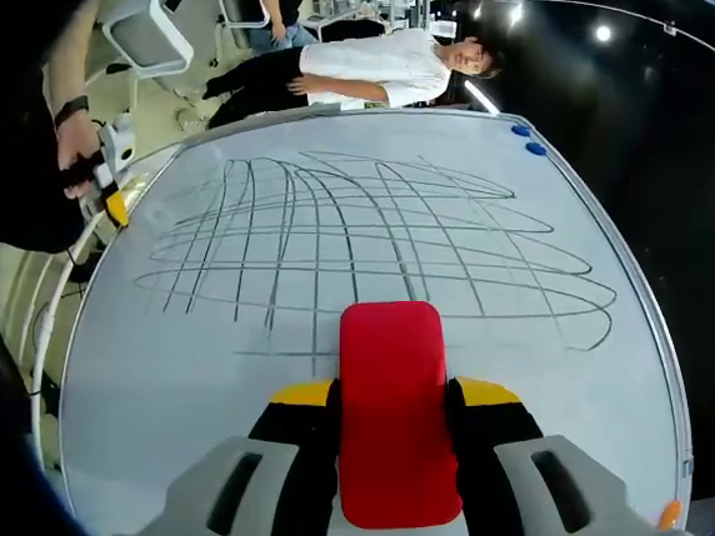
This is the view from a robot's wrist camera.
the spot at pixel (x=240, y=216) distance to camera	21.9 centimeters
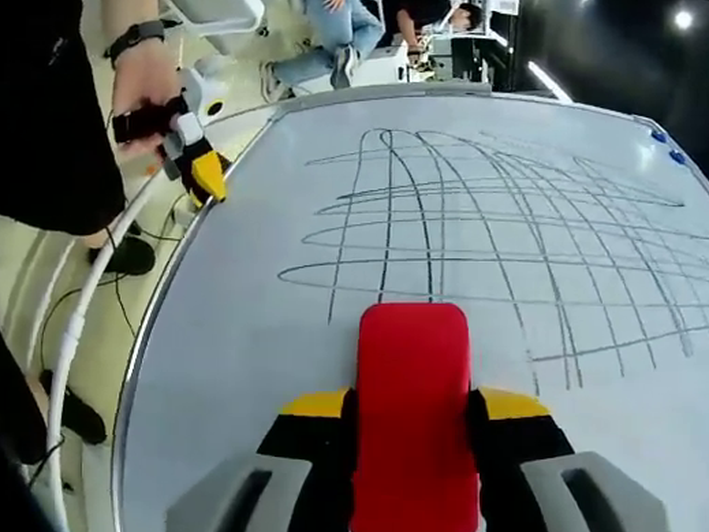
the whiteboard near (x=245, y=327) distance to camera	17.1 centimeters
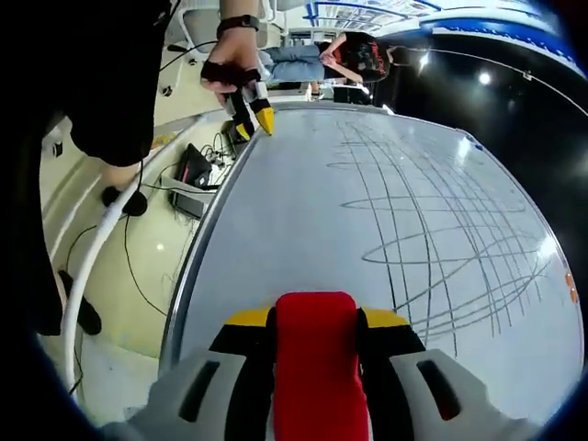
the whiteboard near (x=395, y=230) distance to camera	17.3 centimeters
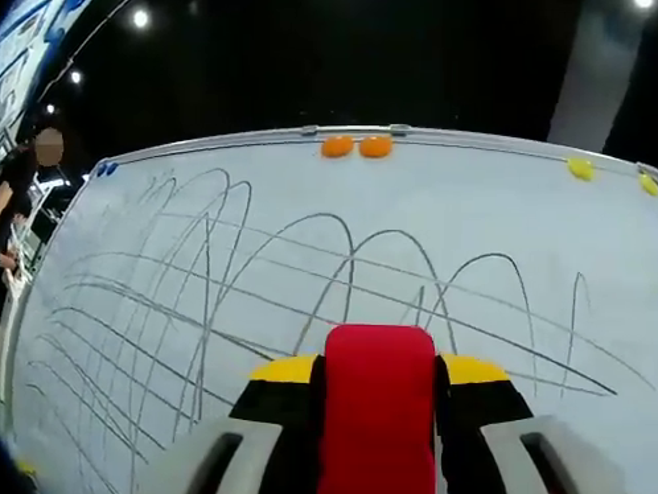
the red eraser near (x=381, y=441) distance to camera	8.3 centimeters
